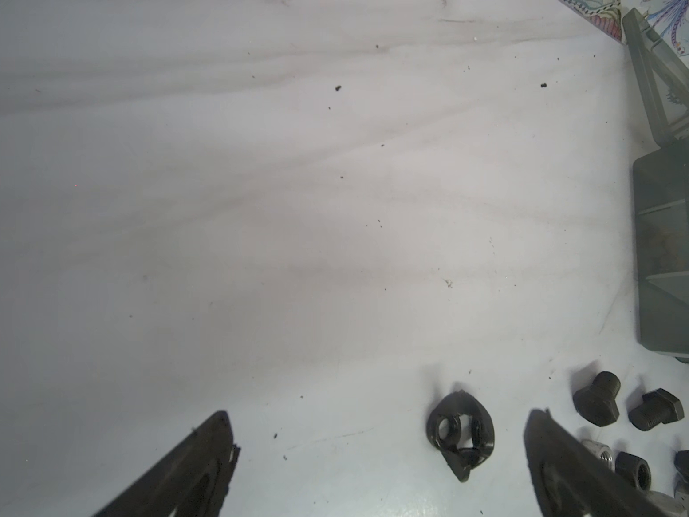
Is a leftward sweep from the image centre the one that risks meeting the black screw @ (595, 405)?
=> No
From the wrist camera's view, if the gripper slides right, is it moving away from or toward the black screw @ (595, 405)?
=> Toward
